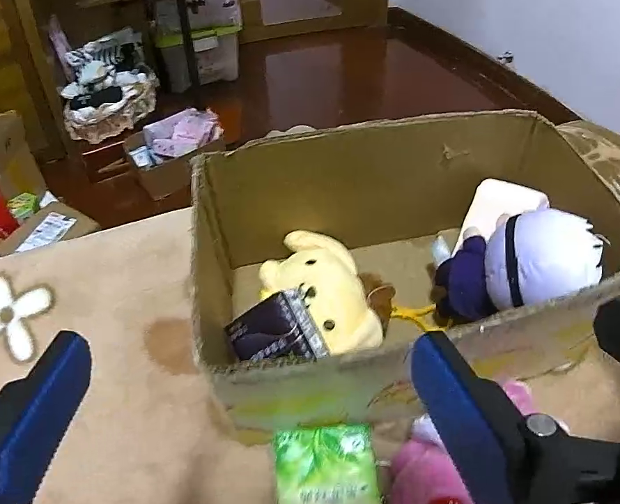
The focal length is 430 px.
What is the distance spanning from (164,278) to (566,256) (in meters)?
0.277

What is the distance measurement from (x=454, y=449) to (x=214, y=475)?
17.8 centimetres

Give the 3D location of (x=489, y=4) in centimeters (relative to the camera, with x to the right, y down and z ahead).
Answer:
(71.8, -90.9, 133.8)

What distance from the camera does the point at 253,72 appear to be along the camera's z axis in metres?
1.569

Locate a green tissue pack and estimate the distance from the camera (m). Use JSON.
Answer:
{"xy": [327, 491], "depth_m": 0.191}

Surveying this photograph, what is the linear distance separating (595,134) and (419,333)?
0.409m

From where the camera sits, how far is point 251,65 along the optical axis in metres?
1.623

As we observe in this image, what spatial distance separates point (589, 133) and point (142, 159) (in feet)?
3.111

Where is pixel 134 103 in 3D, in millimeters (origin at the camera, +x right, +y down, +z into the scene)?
(-468, -399, 1042)

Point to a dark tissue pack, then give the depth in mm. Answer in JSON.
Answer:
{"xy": [274, 327], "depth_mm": 225}

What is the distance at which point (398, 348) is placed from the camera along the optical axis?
0.162 meters

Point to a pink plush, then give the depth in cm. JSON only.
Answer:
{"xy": [438, 493], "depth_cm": 17.4}

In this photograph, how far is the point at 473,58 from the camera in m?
1.536

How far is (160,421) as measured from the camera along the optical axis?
241 millimetres

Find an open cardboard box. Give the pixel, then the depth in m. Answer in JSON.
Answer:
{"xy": [418, 180], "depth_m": 0.293}

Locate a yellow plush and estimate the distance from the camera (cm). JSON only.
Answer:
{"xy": [327, 286], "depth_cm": 25.6}

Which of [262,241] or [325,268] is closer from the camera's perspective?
[325,268]

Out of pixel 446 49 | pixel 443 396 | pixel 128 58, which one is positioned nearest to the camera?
pixel 443 396

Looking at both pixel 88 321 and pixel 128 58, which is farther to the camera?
pixel 128 58

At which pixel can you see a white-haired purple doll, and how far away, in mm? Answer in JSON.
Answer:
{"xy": [529, 261], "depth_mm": 211}

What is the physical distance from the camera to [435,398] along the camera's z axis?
0.335 feet

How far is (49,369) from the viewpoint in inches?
3.27

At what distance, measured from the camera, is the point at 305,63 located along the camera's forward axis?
1638 millimetres
